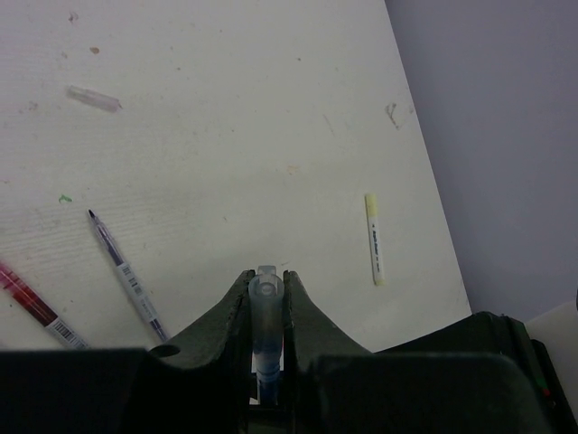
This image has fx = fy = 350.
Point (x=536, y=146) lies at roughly 57.6 centimeters from the camera.
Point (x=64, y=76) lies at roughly 26.2 centimeters from the camera.
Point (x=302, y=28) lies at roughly 46.8 centimeters from the camera.
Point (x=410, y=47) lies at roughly 68.7 centimeters from the camera.
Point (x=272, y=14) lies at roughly 43.2 centimeters from the camera.
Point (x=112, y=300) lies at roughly 25.6 centimeters from the camera.
